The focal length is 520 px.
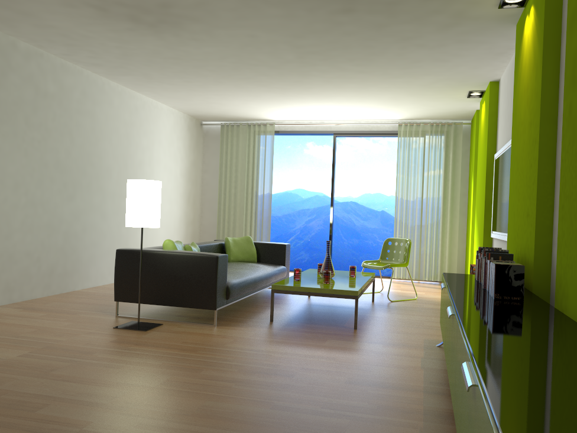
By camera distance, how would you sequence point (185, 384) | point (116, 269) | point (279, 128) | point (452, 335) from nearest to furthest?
point (452, 335) → point (185, 384) → point (116, 269) → point (279, 128)

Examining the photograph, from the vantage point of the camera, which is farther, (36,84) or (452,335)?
(36,84)

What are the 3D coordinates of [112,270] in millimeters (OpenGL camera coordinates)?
(-2335, -718, -6980)

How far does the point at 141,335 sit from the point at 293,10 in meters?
2.86

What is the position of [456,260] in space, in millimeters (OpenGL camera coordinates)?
(2680, -704, -8358)

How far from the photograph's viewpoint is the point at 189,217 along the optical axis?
9182mm

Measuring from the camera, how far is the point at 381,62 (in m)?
5.49

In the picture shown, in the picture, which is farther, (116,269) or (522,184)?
(116,269)

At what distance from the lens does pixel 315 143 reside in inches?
600

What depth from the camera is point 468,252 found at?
793cm

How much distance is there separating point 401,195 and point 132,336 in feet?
18.3

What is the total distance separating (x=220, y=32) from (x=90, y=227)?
10.1 ft

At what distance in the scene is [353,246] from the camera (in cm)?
1510

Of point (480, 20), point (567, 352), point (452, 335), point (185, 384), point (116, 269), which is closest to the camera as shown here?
point (567, 352)

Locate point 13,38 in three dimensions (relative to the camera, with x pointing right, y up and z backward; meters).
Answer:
(-2.70, 1.75, -5.18)

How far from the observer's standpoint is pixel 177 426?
2427 millimetres

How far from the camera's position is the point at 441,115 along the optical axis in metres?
8.07

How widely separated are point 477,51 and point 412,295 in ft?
10.7

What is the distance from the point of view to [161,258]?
4.70m

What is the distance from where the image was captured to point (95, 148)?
652 cm

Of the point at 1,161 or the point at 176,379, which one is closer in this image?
the point at 176,379

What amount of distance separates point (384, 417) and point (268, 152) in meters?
6.93

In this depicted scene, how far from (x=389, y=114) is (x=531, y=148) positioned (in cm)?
485
